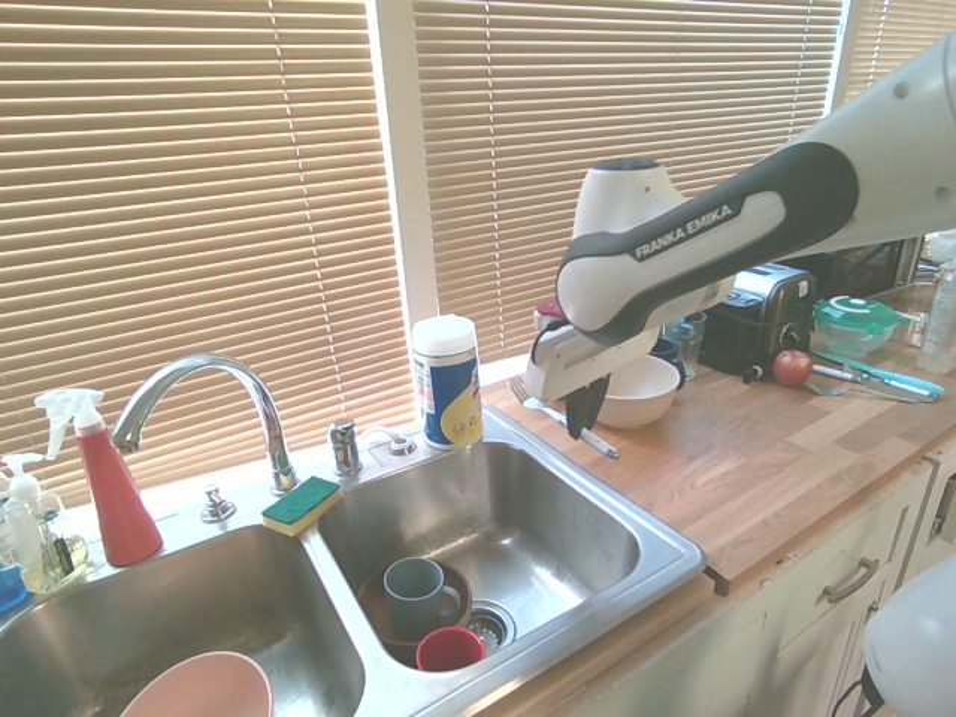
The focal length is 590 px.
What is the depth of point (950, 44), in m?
0.330
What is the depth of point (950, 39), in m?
0.332
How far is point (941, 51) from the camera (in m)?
0.333
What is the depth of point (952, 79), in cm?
32.2
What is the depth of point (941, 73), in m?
0.327
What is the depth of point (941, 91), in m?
0.326
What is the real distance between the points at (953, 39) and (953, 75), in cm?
2.6
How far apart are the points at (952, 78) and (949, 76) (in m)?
0.002
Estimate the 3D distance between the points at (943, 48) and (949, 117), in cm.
4.3
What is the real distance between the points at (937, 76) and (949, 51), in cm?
1.5
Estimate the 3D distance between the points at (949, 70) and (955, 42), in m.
0.019
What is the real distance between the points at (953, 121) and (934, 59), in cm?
4.2
